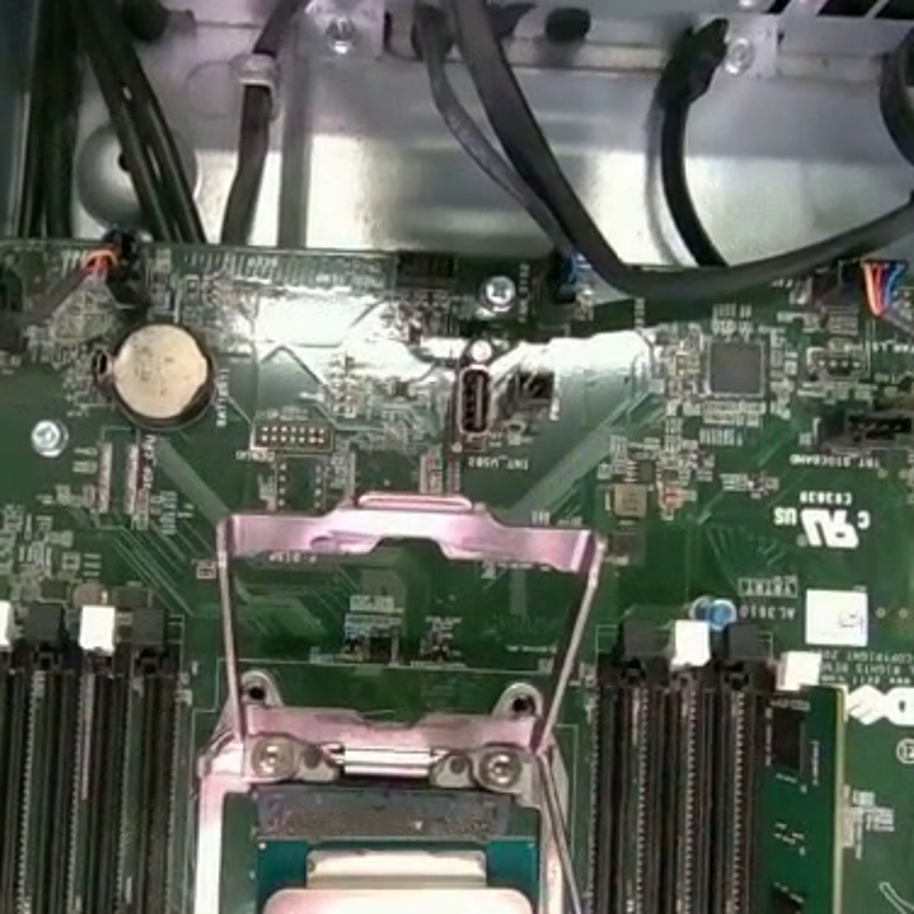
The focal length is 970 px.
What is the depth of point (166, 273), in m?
0.209
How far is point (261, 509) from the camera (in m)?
0.205
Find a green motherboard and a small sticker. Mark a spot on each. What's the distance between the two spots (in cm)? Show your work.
Green motherboard: at (786, 472), depth: about 20.5 cm
Small sticker: at (834, 611), depth: about 20.3 cm
Offset in the image plane: about 3.1 cm
Depth offset = 20.5 - 20.3 = 0.2 cm
Straight-line distance = sqrt(offset in the image plane^2 + depth offset^2) = sqrt(3.1^2 + 0.2^2) = 3.1 cm
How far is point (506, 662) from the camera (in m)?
0.202
